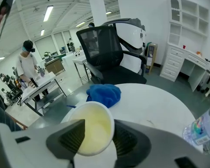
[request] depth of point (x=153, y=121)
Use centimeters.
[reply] 15.5 cm.
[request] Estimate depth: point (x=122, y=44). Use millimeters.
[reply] 782 mm.
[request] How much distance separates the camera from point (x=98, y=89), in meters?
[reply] 0.219 m.
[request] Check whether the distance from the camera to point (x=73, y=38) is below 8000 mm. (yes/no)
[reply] Yes.
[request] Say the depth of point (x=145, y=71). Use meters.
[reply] 1.446 m.
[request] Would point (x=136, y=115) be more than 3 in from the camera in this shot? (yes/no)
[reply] Yes.
